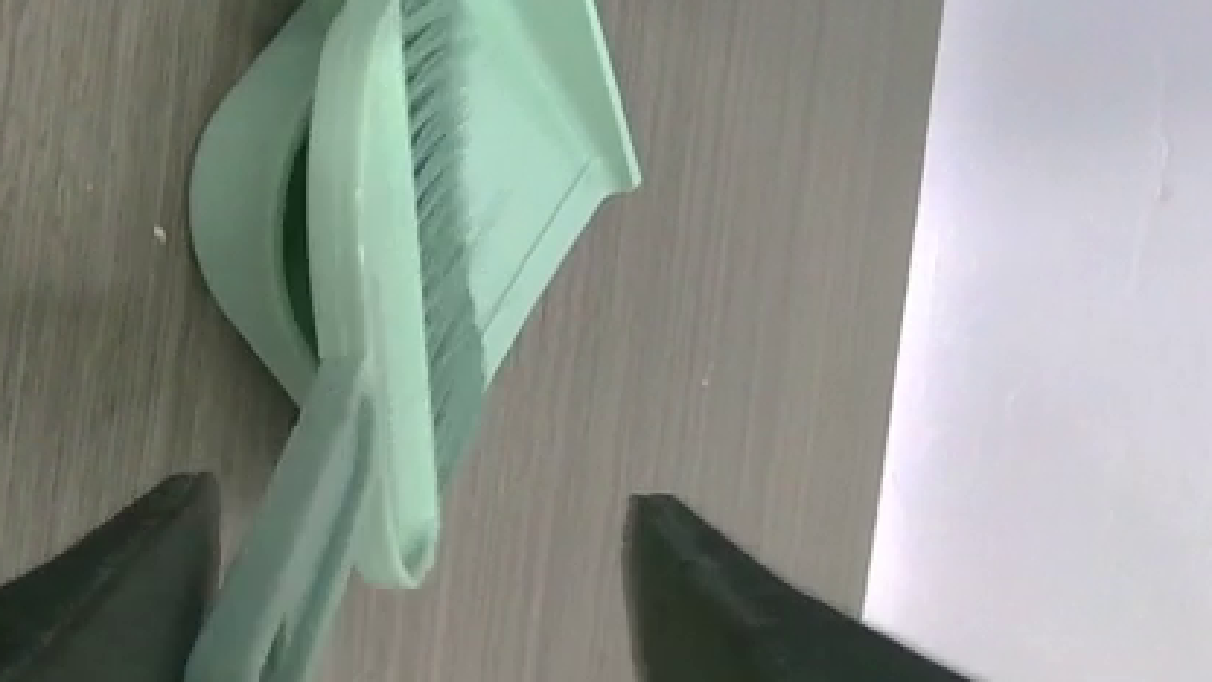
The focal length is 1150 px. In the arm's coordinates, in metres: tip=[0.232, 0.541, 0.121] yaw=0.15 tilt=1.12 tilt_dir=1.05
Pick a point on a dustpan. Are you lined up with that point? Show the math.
Dustpan: pixel (546, 126)
Spot straight below the gripper: (2, 429)
Offset right in the picture ≈ 0.166 m
Offset up in the picture ≈ 0.070 m
Picture right, in the arm's axes = (cos(yaw), sin(yaw)) = (cos(0.15), sin(0.15)) = (0.989, 0.149)
Picture up, in the arm's axes = (-sin(yaw), cos(yaw)) = (-0.149, 0.989)
Move = offset right × picture right + offset up × picture up = 0.166 × (0.989, 0.149) + 0.070 × (-0.149, 0.989) = (0.154, 0.094) m
New position = tip + move = (0.232, 0.541) + (0.154, 0.094) = (0.386, 0.635) m
Length of the move = √(0.154² + 0.094²) = 0.180 m
Lined up (within 0.02 m)? 0.180 ≥ 0.02, so no
